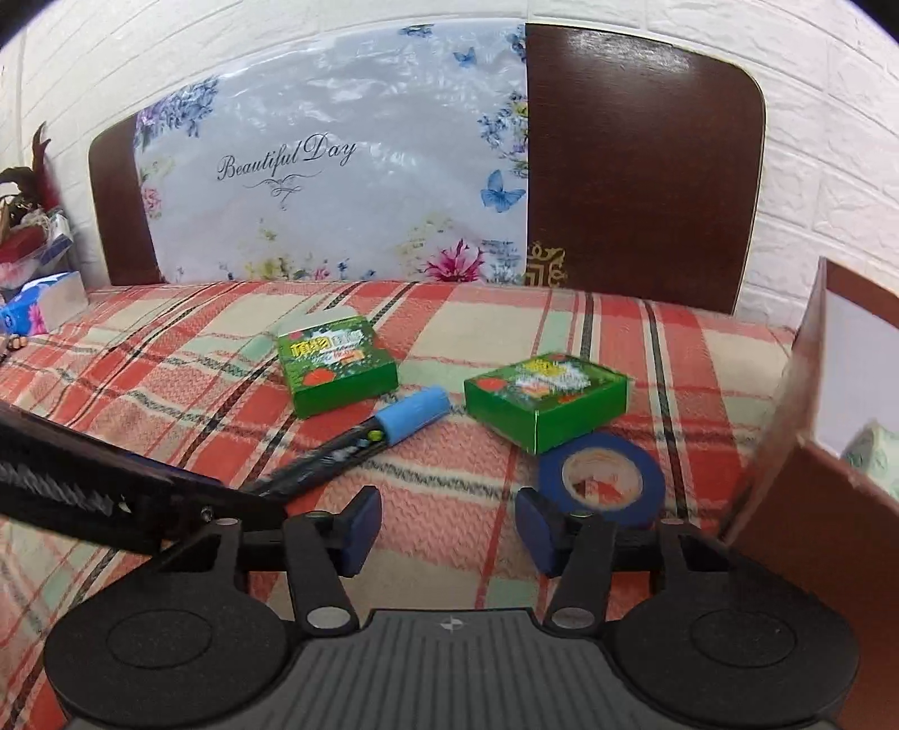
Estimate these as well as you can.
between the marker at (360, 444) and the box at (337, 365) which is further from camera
box

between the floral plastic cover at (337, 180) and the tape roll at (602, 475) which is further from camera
floral plastic cover

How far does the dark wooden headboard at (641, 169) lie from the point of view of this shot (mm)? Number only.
265

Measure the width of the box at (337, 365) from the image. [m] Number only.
0.056

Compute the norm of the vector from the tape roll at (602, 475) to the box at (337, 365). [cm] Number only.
14.1

